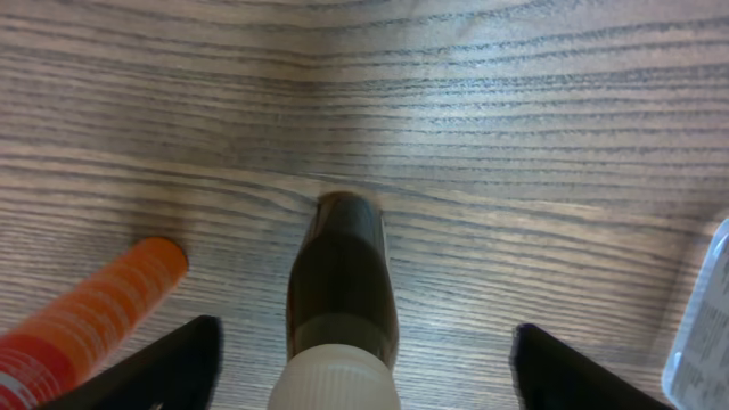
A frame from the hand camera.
Taking depth into account, what's the distance between the white cap at column 335, row 383 and the orange tube at column 85, row 325? Tell me briefly.
Just about 10.1 centimetres.
Of the orange tube at column 85, row 325 and point column 478, row 212, which is a longer way from the camera? Tell me briefly.
point column 478, row 212
Depth check: is the white cap at column 335, row 383 in front of point column 500, row 64 from the camera's point of view?
Yes
What's the distance from my viewpoint to point column 123, row 54? Answer in a sentence.
Point column 123, row 54 sits about 15.1 centimetres away.
How far back from the lens is point column 657, row 235? Tell me briefly.
17.2 centimetres or so.
Estimate how far from the lens point column 475, row 268 is. Tell me briefly.
About 17.8 centimetres from the camera.
